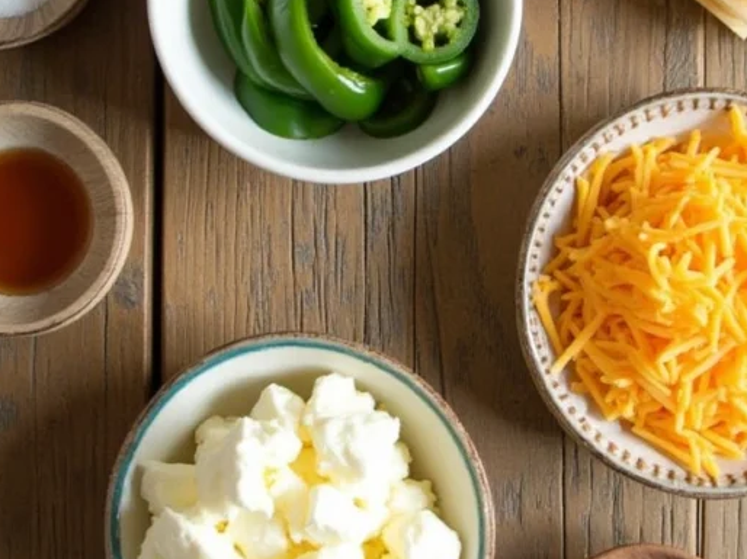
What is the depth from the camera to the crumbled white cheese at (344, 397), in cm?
58.7
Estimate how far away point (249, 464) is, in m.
0.57
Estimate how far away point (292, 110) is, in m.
0.60
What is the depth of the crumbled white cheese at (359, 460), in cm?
58.1
